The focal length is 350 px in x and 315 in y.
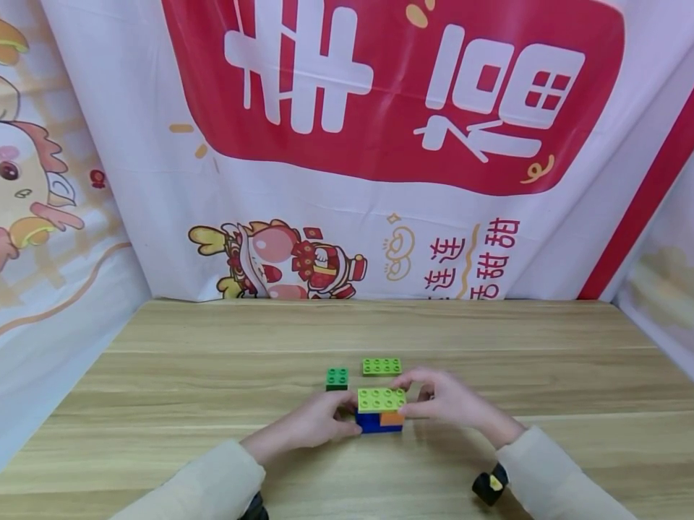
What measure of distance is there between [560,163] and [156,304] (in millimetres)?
829

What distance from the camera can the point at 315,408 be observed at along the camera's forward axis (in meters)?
0.44

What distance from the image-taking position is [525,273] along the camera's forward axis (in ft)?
2.36

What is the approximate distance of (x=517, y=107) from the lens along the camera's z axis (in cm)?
50.8

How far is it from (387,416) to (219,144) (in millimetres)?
523

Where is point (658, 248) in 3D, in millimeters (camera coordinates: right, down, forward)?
(619, -25, 624)

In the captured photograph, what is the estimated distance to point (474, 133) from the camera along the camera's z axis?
547mm

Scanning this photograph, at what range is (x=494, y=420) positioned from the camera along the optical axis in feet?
1.23

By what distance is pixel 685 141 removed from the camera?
541 millimetres

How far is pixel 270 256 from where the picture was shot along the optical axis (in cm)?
69.3

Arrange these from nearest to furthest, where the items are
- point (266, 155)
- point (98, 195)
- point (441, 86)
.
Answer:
point (441, 86) → point (266, 155) → point (98, 195)

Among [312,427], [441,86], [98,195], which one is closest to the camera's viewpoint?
[312,427]

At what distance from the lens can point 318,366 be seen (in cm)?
59.6

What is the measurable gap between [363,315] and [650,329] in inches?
23.14

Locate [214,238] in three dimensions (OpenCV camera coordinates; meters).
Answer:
(-0.254, -0.047, 0.711)

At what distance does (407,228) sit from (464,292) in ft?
0.74

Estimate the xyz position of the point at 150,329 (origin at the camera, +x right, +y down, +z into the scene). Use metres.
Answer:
(-0.359, 0.142, 0.691)

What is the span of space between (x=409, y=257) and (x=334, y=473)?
42.4 cm

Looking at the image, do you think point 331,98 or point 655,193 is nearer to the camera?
point 331,98

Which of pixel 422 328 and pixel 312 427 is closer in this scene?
pixel 312 427

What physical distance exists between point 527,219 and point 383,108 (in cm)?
35.3

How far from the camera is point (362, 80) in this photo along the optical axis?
505 millimetres
